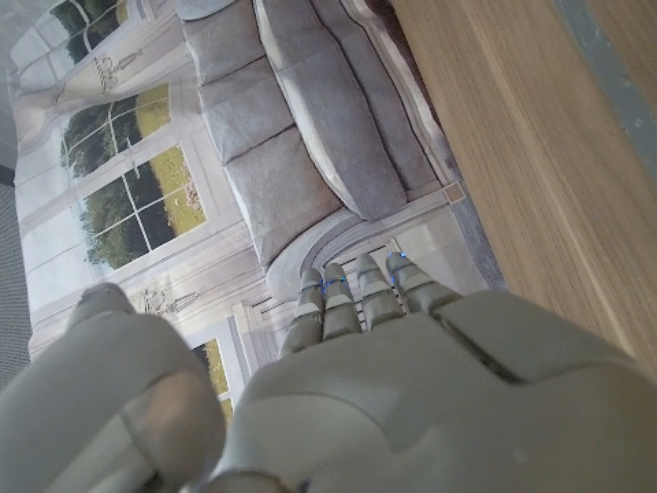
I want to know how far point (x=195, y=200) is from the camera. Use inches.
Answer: Approximately 21 in
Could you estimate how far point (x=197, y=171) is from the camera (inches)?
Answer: Approximately 22 in
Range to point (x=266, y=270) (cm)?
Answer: Approximately 51 cm
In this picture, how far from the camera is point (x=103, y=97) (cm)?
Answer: Approximately 64 cm
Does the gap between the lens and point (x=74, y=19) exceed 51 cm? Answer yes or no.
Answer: Yes
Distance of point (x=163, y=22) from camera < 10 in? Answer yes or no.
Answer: No
